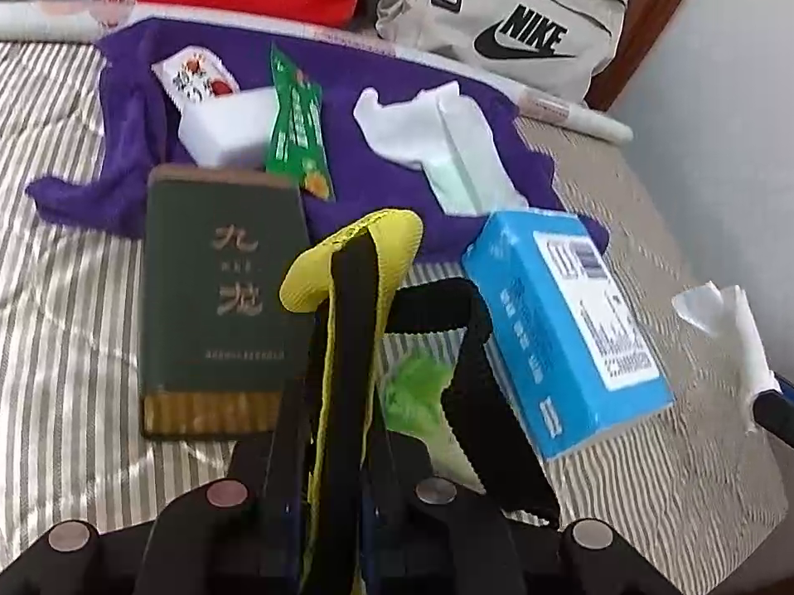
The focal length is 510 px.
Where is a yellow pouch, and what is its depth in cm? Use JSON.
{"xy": [346, 268], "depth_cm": 10.5}
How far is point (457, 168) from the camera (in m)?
0.383
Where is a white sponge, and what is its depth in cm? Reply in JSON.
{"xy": [222, 127], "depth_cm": 31.1}
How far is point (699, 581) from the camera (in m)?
0.252
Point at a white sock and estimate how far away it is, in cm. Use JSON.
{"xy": [433, 137], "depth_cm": 38.8}
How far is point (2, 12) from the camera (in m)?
0.331
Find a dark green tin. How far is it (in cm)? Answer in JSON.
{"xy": [217, 302], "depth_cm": 20.5}
